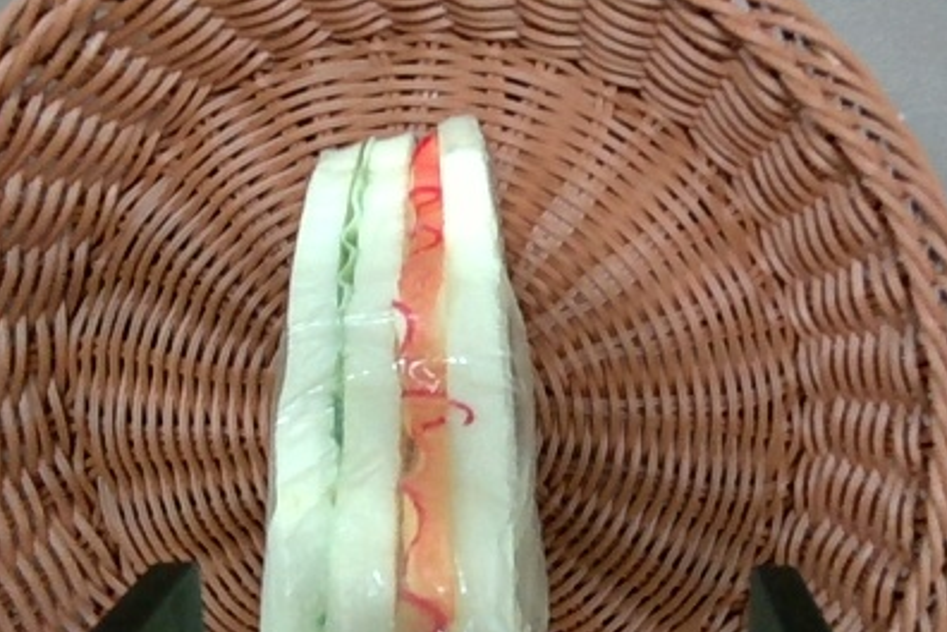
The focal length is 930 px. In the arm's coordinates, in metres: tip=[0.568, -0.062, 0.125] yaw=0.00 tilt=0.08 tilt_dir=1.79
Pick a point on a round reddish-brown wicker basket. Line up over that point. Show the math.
Round reddish-brown wicker basket: at (737, 125)
Spot straight below the gripper: (489, 550)
Error right in the picture ≈ 0.061 m
Error up in the picture ≈ 0.085 m
Picture right, in the arm's axes = (cos(yaw), sin(yaw)) = (cos(0.00), sin(0.00)) = (1.000, 0.000)
Picture up, in the arm's axes = (-sin(yaw), cos(yaw)) = (0.000, 1.000)
Move = error right × picture right + error up × picture up = 0.061 × (1.000, 0.000) + 0.085 × (0.000, 1.000) = (0.061, 0.085) m
Goal = tip + move = (0.568, -0.062) + (0.061, 0.085) = (0.629, 0.023) m
Distance to move = √(0.061² + 0.085²) = 0.105 m
Lined up already (within 0.02 m)? 0.105 ≥ 0.02, so no
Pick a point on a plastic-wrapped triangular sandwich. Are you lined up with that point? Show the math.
Plastic-wrapped triangular sandwich: at (402, 487)
Spot straight below the gripper: (489, 550)
Error right in the picture ≈ -0.018 m
Error up in the picture ≈ 0.010 m
Picture right, in the arm's axes = (cos(yaw), sin(yaw)) = (cos(0.00), sin(0.00)) = (1.000, 0.000)
Picture up, in the arm's axes = (-sin(yaw), cos(yaw)) = (0.000, 1.000)
Move = error right × picture right + error up × picture up = -0.018 × (1.000, 0.000) + 0.010 × (0.000, 1.000) = (-0.018, 0.010) m
Goal = tip + move = (0.568, -0.062) + (-0.018, 0.010) = (0.550, -0.052) m
Distance to move = √((-0.018)² + 0.010²) = 0.021 m
Lined up (within 0.02 m)? 0.021 ≥ 0.02, so no
